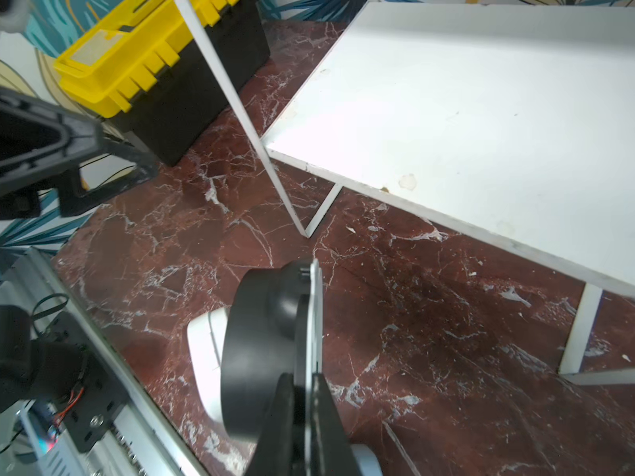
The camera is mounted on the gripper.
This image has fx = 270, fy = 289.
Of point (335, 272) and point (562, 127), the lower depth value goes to point (562, 127).
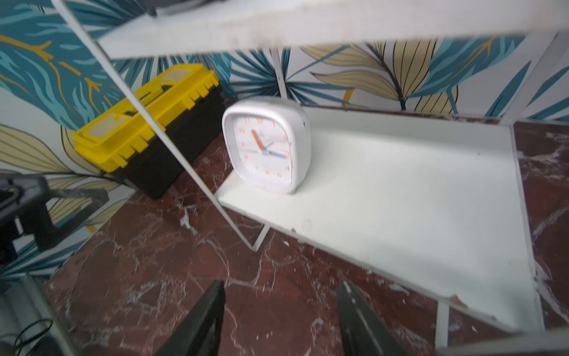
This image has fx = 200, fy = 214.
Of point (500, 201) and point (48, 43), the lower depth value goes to point (500, 201).
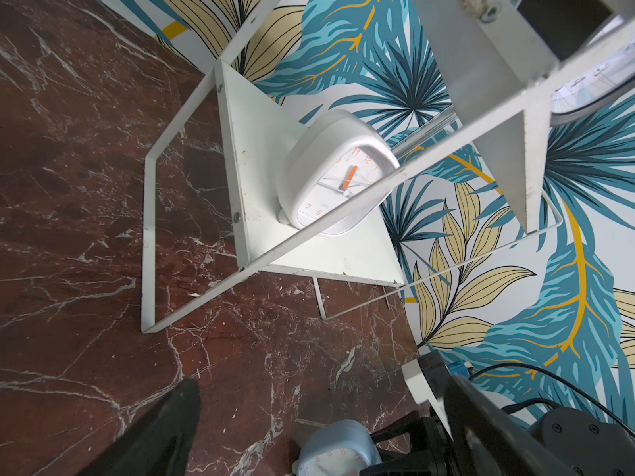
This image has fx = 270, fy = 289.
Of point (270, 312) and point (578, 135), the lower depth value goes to point (270, 312).
